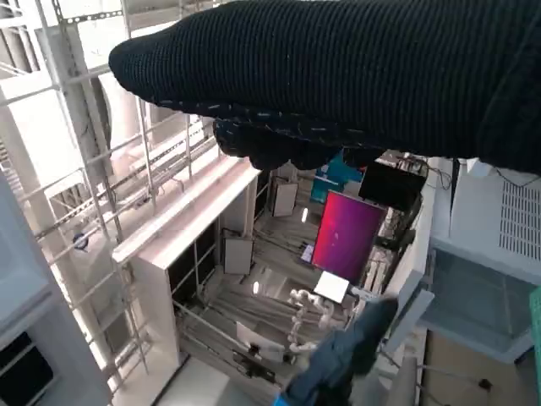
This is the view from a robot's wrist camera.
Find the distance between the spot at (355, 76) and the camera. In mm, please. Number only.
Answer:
69
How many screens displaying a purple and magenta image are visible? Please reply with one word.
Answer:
One
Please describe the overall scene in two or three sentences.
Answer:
The photo shows a cluttered indoor workspace, viewed at an unusual angle. A large, dark, ribbed object spans the upper part of the view, with a white metal grid on the left and a brightly coloured display near the centre. Pale furniture and equipment surround the area, and a dark object with a touch of blue appears near the bottom.
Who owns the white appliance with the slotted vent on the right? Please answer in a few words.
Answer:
The photo cannot show that.
